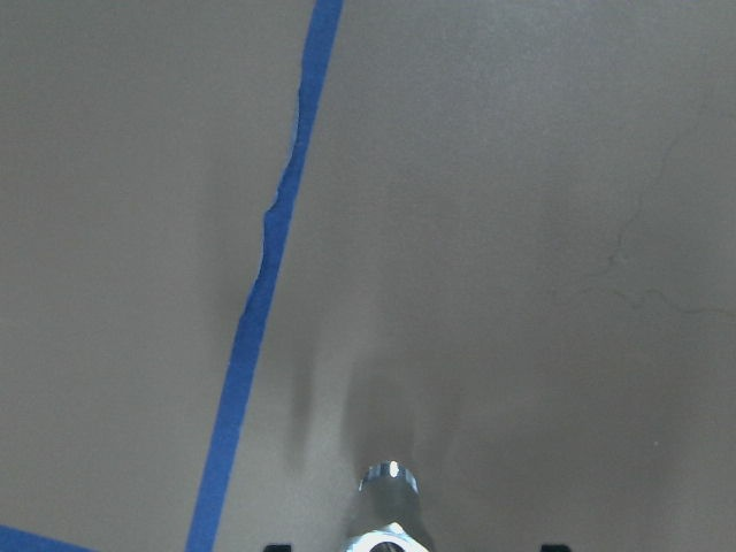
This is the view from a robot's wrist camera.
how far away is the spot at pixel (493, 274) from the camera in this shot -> 19 centimeters
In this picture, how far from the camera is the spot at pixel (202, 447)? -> 20 centimeters
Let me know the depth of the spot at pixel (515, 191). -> 19 centimeters
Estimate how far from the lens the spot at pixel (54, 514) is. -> 20 centimeters
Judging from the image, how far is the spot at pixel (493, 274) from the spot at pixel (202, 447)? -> 12 centimeters
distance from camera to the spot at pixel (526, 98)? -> 19 centimeters
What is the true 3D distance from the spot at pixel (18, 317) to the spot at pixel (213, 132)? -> 10 centimeters
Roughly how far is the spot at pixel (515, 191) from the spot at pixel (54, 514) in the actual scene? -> 21 centimeters
